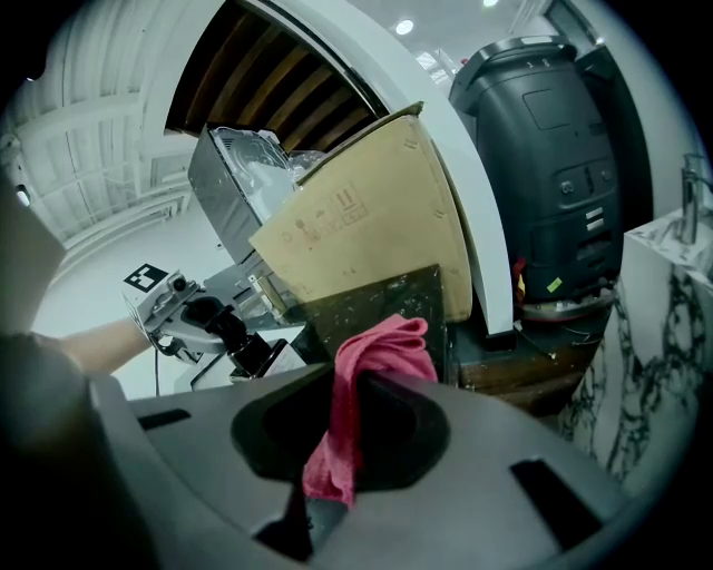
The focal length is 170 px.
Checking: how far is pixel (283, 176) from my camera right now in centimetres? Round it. 93 centimeters
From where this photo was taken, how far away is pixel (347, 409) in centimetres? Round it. 9 centimeters
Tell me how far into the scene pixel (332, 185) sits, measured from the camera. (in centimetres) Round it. 28 centimeters
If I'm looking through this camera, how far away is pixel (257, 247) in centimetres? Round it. 48 centimeters
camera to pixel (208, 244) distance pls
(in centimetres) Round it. 203 centimeters
